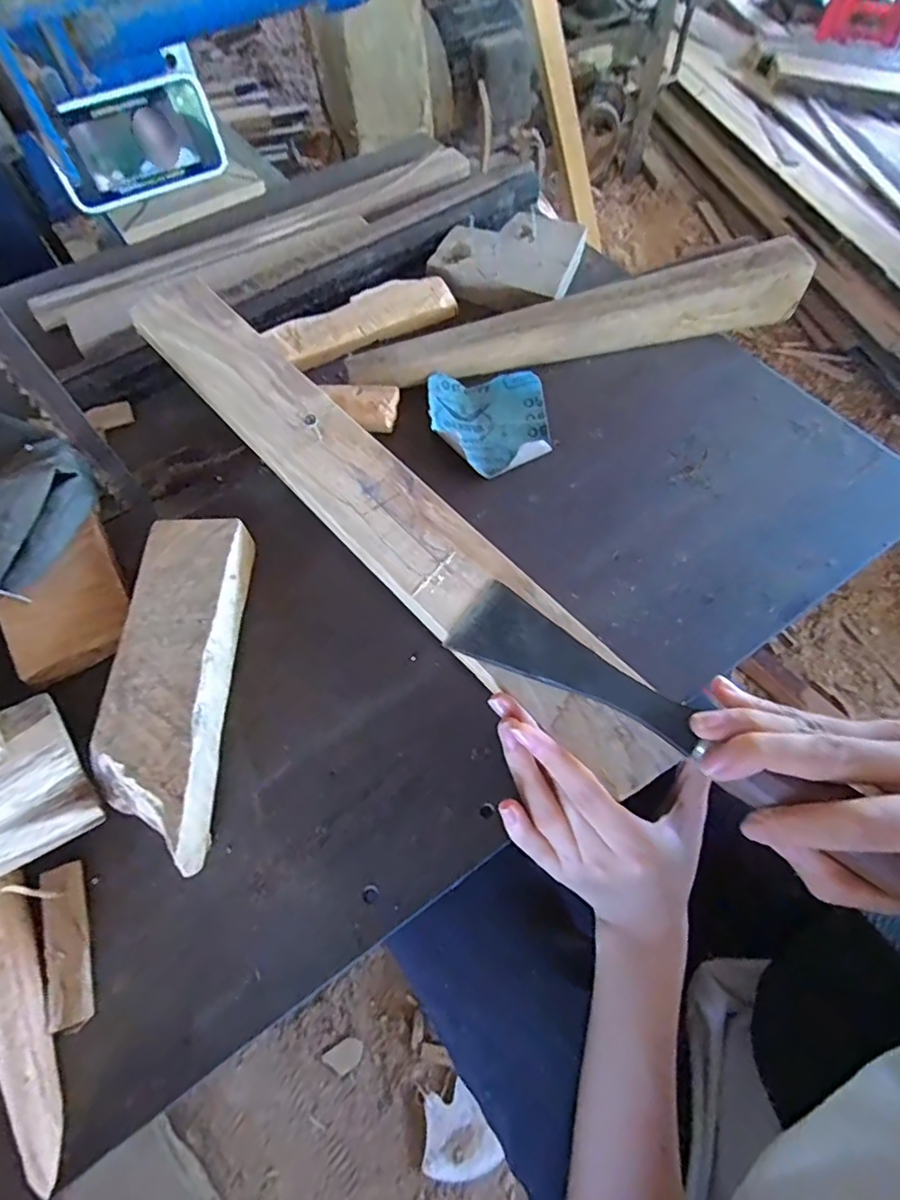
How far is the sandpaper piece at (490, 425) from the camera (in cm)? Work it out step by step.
Edges: (430, 426), (549, 427)
Actual size across the view ≈ 8.8 cm
Size in pixels = sqrt((549 - 430)^2 + (427 - 426)^2) = 119 px
Focal length ≈ 580 px
Depth = focal length * actual size / size in pixels = 580 * 8.8 / 119 = 42.9 cm
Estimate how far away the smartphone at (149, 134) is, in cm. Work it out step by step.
Edges: (50, 165), (213, 112)
Actual size across the view ≈ 16.3 cm
Size in pixels = sqrt((213 - 50)^2 + (165 - 112)^2) = 171 px
Depth = focal length * actual size / size in pixels = 580 * 16.3 / 171 = 55.3 cm
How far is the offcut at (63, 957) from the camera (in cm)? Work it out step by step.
Edges: (61, 865), (73, 1031)
Actual size across the view ≈ 7.9 cm
Size in pixels = sqrt((73 - 61)^2 + (1031 - 865)^2) = 166 px
Depth = focal length * actual size / size in pixels = 580 * 7.9 / 166 = 27.6 cm
